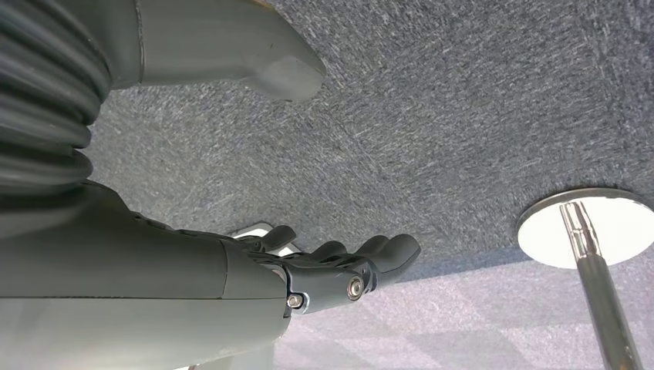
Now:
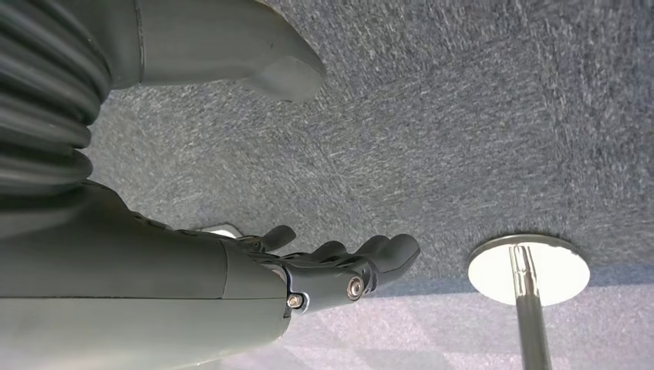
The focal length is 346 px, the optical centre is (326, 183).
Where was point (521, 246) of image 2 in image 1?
[574, 202]
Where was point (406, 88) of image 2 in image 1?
[427, 49]
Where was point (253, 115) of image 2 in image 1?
[272, 105]
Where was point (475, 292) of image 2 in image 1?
[528, 260]
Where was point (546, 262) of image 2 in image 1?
[605, 217]
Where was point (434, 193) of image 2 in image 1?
[471, 159]
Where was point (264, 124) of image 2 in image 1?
[285, 113]
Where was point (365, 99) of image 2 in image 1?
[385, 68]
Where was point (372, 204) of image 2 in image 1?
[406, 181]
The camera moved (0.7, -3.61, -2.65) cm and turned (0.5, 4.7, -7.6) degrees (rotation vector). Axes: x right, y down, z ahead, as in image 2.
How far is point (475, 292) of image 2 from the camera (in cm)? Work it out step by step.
In image 1: (528, 260)
Lens distortion: small
Corrected for the turn = (528, 260) rotated by (-0.5, -4.7, 7.6) degrees = (481, 283)
Parallax in y = 283 − 292 = -9 px, too small to triangulate
Estimated depth ≈ 115.6 cm
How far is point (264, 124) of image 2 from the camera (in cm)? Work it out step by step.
In image 1: (285, 113)
Lens distortion: small
Corrected for the turn = (285, 113) rotated by (-0.5, -4.7, 7.6) degrees = (266, 109)
Parallax in y = 109 − 124 = -15 px
Pixels from centre = 109 − 183 = -74 px
Depth = (focal length × move down − pixels from centre × move ahead) ÷ parallax = (346 × (-3.61) − (-74) × (-2.65)) ÷ (-15) = (-1249.06 − 196.1) ÷ (-15) = -1445.16 ÷ (-15) = 96.3 cm
